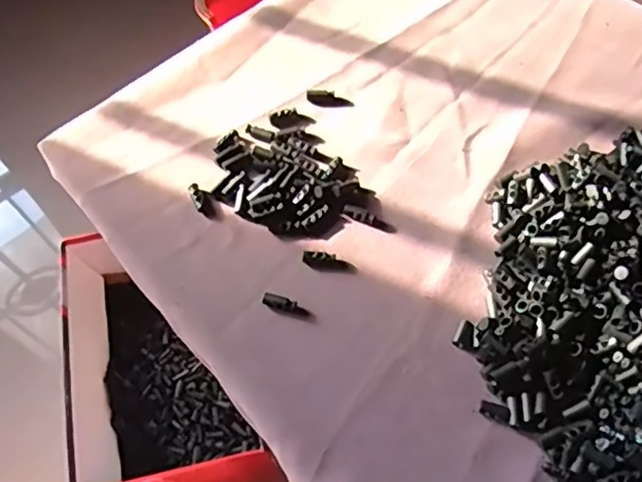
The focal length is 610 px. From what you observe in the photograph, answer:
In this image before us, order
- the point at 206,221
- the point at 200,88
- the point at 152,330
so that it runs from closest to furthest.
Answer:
the point at 206,221 < the point at 200,88 < the point at 152,330

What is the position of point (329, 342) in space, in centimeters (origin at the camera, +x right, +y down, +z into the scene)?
(0.6, 7.0, 42.0)

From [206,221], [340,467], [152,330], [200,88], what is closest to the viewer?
[340,467]

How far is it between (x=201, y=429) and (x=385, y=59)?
560 mm

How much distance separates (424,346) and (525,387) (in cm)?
6.9

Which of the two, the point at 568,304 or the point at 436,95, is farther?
the point at 436,95

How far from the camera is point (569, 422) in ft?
1.253

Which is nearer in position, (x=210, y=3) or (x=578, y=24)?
(x=578, y=24)

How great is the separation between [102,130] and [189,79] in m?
0.086

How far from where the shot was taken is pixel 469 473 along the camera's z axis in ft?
1.243

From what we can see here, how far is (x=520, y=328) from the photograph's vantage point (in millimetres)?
407

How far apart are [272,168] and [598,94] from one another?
0.904 ft

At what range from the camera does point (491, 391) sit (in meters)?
0.397

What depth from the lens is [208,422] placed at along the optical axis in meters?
0.838

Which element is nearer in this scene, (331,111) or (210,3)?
(331,111)

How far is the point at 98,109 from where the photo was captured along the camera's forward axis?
1.690 ft

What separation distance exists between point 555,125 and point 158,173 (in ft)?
1.046

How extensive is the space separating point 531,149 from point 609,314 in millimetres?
145

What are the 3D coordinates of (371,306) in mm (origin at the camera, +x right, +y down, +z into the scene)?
(36, 47, 433)

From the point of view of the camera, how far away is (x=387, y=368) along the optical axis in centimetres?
41.2

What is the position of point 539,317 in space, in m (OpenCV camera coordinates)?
(0.144, 0.051, 0.403)

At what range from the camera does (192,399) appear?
845mm

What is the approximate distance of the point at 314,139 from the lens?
49.4 cm
